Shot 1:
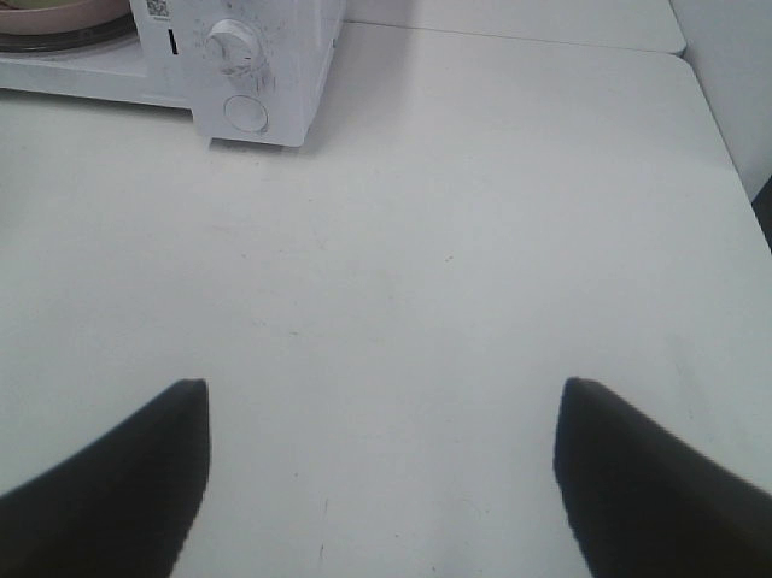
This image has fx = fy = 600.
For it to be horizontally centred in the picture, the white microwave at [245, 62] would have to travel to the right.
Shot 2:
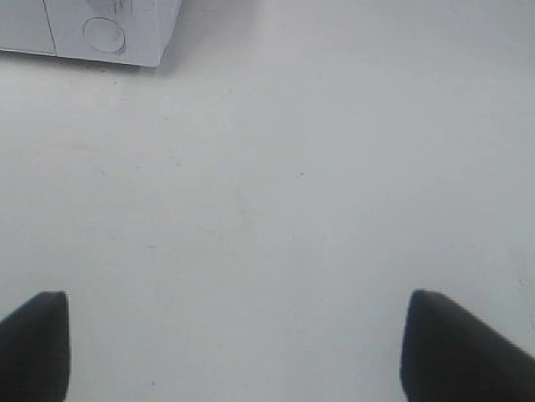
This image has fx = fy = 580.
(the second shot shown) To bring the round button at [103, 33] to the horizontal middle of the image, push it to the right.
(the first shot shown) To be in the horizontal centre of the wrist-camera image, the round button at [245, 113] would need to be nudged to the right.
